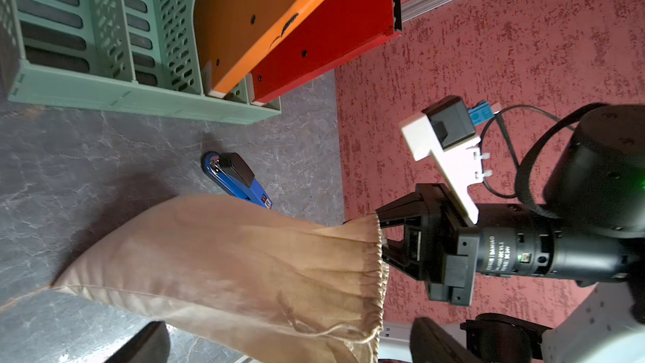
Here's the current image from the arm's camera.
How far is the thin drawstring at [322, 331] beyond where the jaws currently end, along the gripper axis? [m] About 0.051 m
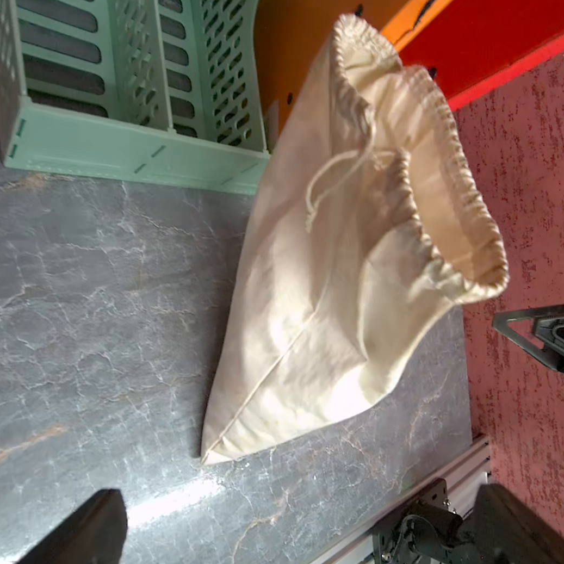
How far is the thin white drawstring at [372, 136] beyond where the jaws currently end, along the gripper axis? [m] About 0.092 m
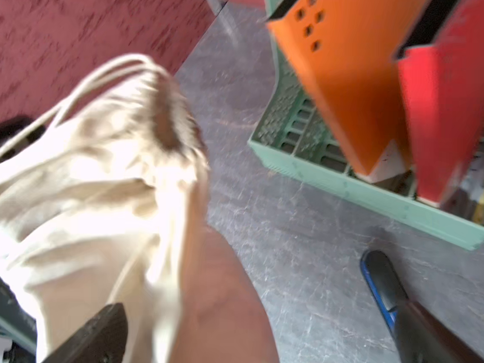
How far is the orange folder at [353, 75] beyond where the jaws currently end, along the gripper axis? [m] About 0.221 m
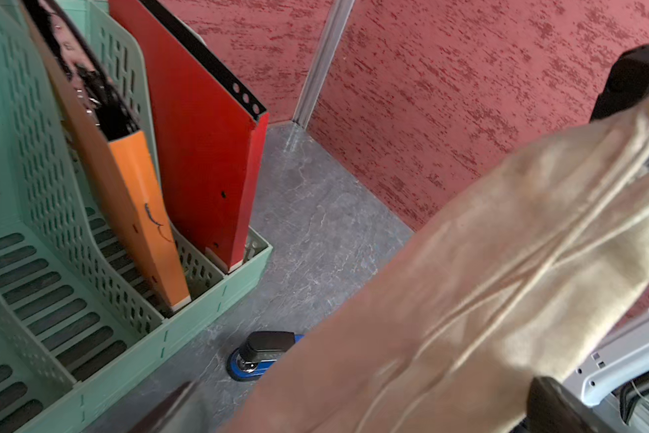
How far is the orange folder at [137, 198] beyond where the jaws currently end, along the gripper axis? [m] About 0.141 m
